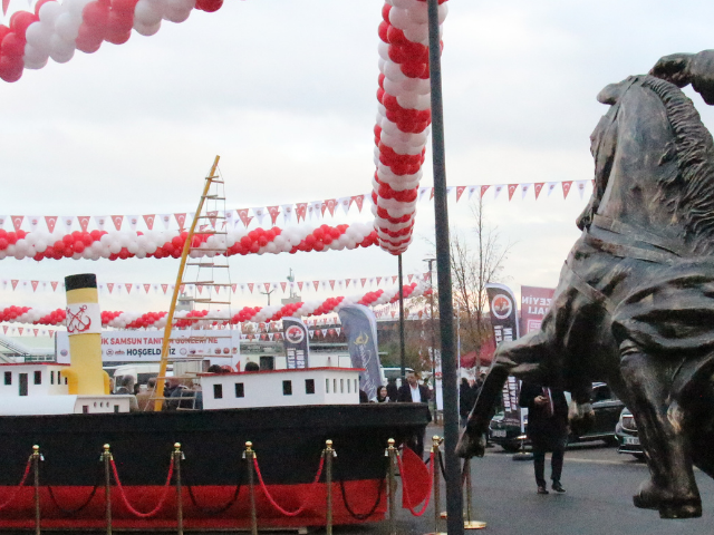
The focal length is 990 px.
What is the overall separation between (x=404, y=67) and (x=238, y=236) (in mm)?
12385

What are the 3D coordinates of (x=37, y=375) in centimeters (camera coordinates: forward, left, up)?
(1490, 465, -156)

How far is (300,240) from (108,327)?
21756mm

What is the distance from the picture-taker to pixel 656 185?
121 inches

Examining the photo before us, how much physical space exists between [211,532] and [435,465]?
3.15 meters

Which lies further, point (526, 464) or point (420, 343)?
point (420, 343)

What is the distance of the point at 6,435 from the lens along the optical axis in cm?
1207

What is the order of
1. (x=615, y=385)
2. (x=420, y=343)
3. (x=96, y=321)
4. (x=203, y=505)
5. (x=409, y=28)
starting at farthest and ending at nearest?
(x=420, y=343) > (x=96, y=321) > (x=203, y=505) > (x=409, y=28) > (x=615, y=385)

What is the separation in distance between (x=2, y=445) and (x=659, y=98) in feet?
34.9

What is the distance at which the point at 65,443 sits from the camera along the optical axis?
11.8 m

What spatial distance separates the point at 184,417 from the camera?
11.2 metres

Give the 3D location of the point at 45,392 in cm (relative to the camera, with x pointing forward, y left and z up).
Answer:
(1483, 451, -182)

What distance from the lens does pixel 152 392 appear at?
1604 cm

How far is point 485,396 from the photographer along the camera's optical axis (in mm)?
3257

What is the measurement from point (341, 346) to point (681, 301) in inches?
2141

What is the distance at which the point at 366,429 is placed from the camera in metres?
10.9

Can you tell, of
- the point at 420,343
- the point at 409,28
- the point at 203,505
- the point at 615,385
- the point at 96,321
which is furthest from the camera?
the point at 420,343

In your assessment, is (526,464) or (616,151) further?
(526,464)

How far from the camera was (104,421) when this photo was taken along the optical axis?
37.9 feet

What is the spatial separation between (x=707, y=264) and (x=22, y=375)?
13426 millimetres

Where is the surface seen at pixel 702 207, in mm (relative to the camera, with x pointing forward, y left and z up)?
(3003, -1067, 184)

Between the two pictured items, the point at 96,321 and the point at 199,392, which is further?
the point at 199,392

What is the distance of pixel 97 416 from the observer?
11566 millimetres
